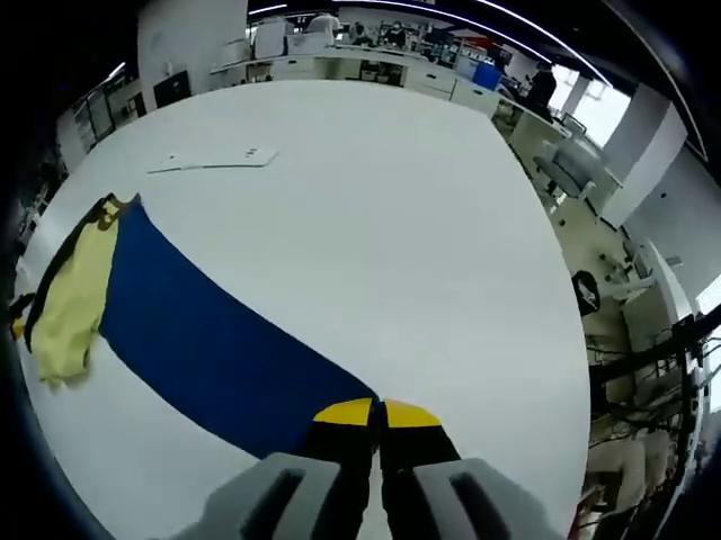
1. Determine whether the blue panel seen at (203, 326) or the thin white template sheet seen at (214, 160) is closer to the camera.
The blue panel.
2. what depth is pixel (521, 298) at
About 212 millimetres.
3. Tell me which of pixel (557, 217) and pixel (373, 267) sits nearer to the lens.
Pixel (373, 267).
4. what is distance between the blue panel seen at (203, 326) and pixel (557, 217)
About 2812 millimetres.
